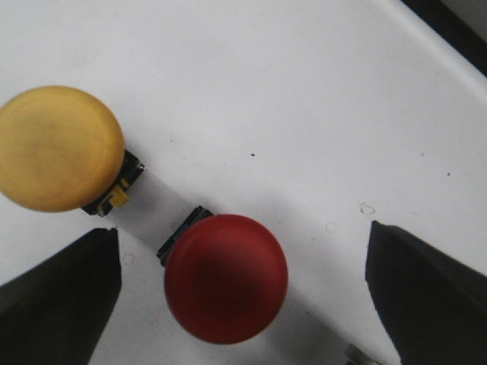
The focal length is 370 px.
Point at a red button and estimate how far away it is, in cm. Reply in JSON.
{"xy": [225, 281], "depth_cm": 11.6}
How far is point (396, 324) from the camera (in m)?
0.102
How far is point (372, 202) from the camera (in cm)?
21.4
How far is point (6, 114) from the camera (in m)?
0.110
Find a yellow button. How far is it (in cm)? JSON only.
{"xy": [63, 147], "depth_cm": 11.2}
